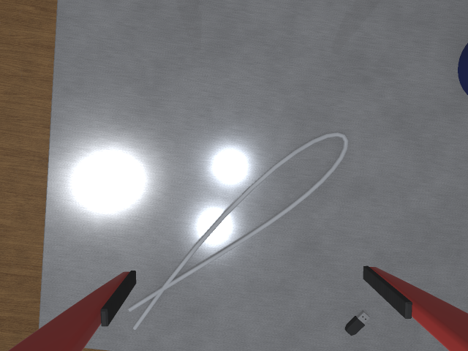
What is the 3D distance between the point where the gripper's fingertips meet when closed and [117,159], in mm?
288

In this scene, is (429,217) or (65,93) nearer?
(65,93)

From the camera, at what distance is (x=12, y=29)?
3.522 ft

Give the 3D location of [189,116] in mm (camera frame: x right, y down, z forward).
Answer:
(-55, -72, 355)

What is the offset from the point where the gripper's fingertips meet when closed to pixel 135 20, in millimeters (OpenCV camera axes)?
(-122, -222, 218)

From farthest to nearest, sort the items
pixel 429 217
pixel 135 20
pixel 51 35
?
1. pixel 51 35
2. pixel 429 217
3. pixel 135 20

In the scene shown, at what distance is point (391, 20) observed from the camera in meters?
0.34

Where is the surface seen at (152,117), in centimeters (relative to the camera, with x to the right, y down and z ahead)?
(-10.0, -7.0, 35.4)

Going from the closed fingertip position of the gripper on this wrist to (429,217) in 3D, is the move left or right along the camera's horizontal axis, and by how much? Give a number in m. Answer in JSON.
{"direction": "right", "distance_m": 0.247}

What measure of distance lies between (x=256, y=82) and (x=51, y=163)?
0.27 metres

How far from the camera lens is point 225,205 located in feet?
1.22

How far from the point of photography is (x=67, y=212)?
0.37 m

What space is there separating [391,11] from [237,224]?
31.7cm

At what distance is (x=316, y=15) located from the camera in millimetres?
343

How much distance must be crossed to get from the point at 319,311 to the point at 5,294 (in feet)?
4.51

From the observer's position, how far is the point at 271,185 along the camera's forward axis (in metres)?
0.37

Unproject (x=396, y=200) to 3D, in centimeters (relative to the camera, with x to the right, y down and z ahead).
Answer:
(21.0, 3.2, 37.4)

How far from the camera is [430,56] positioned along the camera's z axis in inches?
13.85

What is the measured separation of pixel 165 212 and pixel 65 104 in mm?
177

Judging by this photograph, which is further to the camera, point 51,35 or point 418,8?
point 51,35

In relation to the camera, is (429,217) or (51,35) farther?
(51,35)

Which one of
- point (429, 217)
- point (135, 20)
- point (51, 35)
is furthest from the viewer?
point (51, 35)

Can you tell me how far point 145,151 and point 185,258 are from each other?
14.5 centimetres

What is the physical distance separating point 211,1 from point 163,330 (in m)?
0.42

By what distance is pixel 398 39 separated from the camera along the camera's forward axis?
348mm

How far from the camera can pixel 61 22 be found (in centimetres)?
33.8
